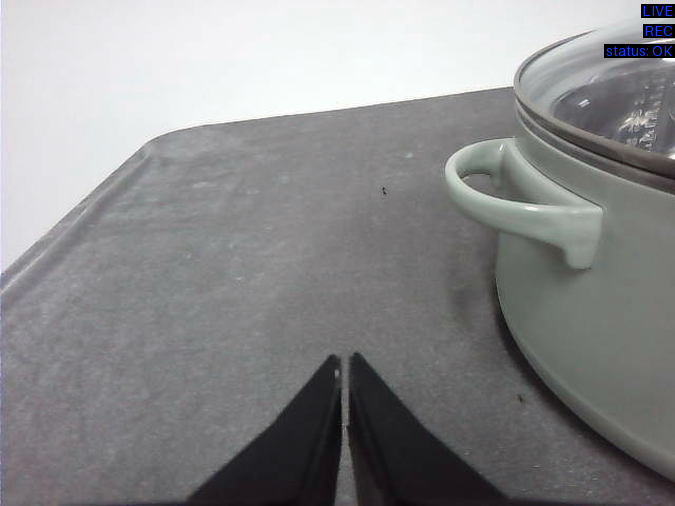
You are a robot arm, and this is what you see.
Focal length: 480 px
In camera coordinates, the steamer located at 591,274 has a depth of one hundred seventy-four millimetres.
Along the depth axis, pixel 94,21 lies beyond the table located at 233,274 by two hundred eighty-five millimetres.
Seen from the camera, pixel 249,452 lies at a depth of eighty-one millimetres.
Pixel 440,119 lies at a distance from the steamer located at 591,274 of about four hundred ninety-nine millimetres.
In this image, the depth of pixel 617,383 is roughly one hundred eighty-two millimetres.
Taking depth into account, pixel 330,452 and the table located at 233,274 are three hundred thirteen millimetres apart.
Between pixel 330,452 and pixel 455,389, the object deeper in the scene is pixel 455,389.
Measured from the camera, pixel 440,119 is six hundred thirty-seven millimetres away.
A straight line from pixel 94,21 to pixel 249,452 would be seven hundred seventy-seven millimetres long.
